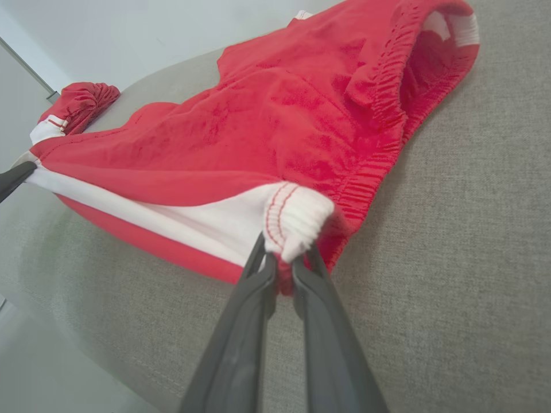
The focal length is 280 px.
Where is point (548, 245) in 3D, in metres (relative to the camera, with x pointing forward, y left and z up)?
(0.103, -0.112, -0.015)

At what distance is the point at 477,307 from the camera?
104 millimetres

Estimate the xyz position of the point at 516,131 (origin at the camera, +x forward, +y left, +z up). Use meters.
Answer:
(0.137, -0.125, 0.039)

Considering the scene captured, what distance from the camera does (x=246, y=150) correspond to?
0.209 metres

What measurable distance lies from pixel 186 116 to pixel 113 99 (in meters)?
0.433

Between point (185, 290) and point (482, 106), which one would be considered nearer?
point (482, 106)

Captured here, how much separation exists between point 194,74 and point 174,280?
32.8 cm

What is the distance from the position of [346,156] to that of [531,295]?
4.33 inches

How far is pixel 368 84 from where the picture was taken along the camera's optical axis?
6.73 inches

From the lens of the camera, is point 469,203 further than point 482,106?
No

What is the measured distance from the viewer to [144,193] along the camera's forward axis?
19.0 centimetres

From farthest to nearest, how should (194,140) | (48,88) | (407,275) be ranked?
(48,88)
(194,140)
(407,275)

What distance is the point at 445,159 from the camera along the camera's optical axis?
0.484 ft

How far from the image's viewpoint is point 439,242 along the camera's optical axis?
12.5 centimetres

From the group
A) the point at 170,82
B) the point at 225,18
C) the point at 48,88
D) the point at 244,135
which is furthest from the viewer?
the point at 48,88

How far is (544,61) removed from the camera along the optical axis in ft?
0.510

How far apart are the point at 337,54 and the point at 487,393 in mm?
234

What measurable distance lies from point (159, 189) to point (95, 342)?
0.139 metres

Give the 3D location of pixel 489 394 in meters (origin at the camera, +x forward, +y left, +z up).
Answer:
(0.088, -0.077, -0.068)

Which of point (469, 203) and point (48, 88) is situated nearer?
point (469, 203)

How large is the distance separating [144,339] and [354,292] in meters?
0.149

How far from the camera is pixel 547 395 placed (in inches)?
3.16

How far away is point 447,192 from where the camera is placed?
5.36 inches
